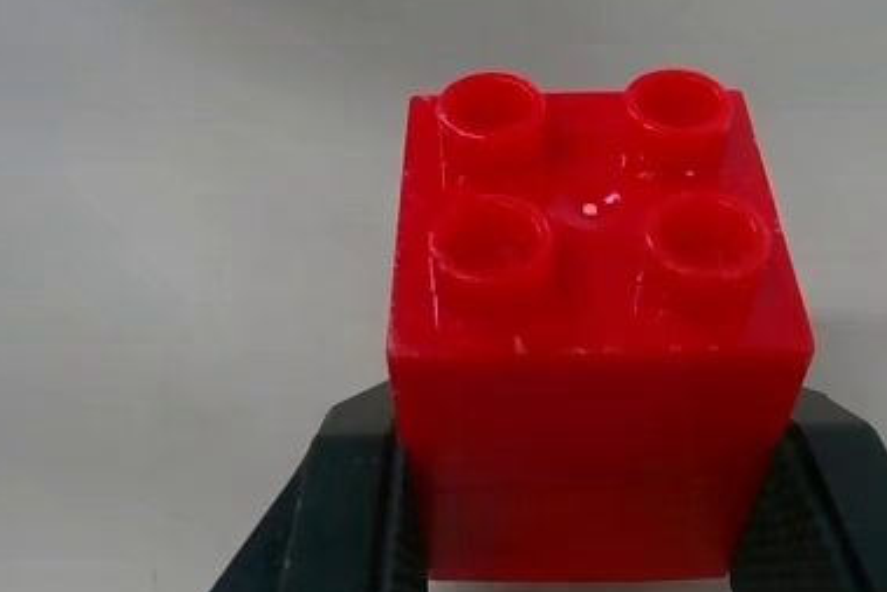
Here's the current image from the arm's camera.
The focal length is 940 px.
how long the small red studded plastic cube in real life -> 4.5 cm
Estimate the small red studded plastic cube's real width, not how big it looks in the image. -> 3.1 cm
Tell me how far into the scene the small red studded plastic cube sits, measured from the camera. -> 6.9 cm
